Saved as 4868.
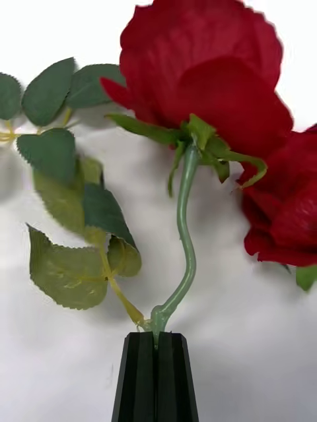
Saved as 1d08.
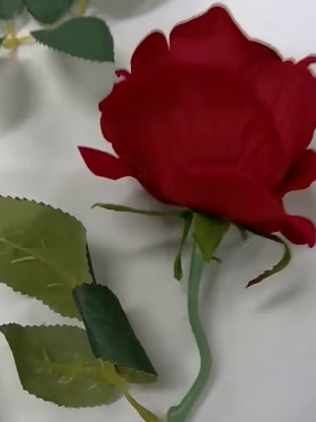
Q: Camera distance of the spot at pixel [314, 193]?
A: about 18.9 cm
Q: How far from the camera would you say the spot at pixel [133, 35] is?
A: about 21.5 cm
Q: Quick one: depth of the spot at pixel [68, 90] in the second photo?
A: about 20.5 cm
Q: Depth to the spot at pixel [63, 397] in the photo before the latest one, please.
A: about 13.9 cm
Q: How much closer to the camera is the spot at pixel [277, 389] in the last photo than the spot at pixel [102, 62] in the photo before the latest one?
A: 3.7 cm
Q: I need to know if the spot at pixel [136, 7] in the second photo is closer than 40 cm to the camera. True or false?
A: true
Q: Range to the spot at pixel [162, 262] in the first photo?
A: about 16.2 cm
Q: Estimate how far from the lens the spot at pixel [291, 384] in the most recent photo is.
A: about 16.4 cm
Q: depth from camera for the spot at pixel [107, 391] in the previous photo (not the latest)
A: about 14.1 cm
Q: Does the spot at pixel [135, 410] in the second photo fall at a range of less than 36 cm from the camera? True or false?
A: true
